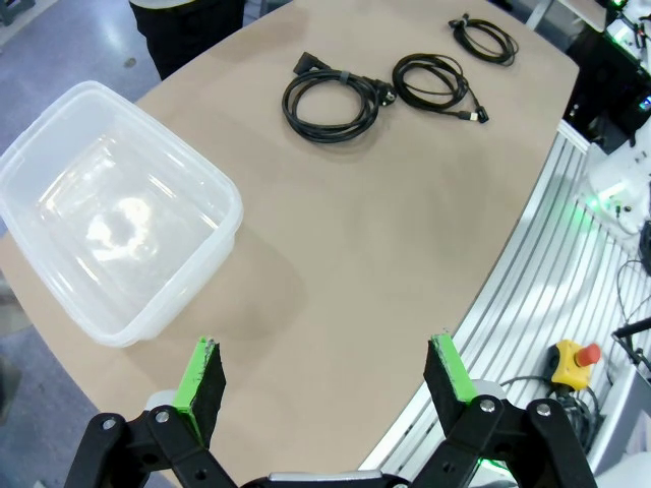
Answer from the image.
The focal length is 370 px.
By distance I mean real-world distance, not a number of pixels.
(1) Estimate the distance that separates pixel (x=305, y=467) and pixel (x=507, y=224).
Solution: 17.3 inches.
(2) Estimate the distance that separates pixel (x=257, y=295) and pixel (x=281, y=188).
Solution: 5.9 inches.
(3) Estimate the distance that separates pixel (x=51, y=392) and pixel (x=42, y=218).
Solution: 44.9 inches.
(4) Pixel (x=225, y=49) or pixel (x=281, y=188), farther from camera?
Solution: Pixel (x=225, y=49).
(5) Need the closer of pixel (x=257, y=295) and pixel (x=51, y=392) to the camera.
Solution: Pixel (x=257, y=295).
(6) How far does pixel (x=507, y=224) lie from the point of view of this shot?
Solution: 20.2 inches.
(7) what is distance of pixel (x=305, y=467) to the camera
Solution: 14.6 inches.
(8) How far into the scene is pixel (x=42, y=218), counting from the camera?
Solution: 16.6 inches.
